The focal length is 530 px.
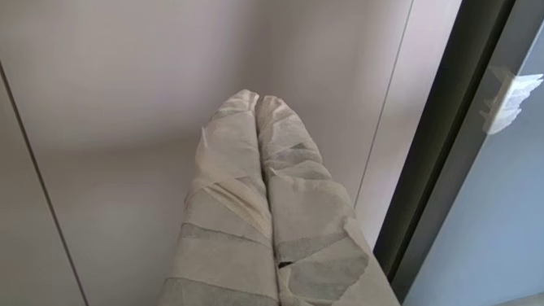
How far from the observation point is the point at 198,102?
613 millimetres

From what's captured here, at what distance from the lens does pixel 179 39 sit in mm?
541

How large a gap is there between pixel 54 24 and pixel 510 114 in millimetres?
547

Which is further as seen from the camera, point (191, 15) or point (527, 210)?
point (527, 210)

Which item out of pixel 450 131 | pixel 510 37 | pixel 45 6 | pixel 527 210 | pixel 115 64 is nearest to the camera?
pixel 45 6

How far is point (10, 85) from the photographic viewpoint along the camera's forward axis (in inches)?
19.99

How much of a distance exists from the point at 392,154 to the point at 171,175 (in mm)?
338

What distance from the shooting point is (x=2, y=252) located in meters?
0.689

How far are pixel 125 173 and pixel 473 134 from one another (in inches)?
18.04

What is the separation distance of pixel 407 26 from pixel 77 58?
37.7cm

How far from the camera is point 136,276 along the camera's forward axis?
33.01 inches

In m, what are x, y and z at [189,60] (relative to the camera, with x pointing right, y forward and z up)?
(-0.091, 0.566, 0.100)

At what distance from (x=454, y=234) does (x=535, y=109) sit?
26.5cm

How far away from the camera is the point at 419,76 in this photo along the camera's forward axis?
0.714 metres

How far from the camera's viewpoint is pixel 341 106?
0.702 metres

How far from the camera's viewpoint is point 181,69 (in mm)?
570

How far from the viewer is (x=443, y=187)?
32.50 inches

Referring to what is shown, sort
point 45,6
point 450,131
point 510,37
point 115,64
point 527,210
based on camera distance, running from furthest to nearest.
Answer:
1. point 527,210
2. point 450,131
3. point 510,37
4. point 115,64
5. point 45,6

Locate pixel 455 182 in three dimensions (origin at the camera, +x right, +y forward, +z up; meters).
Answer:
(0.258, 0.795, -0.042)

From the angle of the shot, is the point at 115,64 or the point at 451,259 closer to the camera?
the point at 115,64

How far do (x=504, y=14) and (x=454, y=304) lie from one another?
66.4cm

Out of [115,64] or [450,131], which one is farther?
[450,131]

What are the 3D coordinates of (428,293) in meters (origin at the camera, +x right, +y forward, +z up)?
(0.284, 1.033, -0.260)
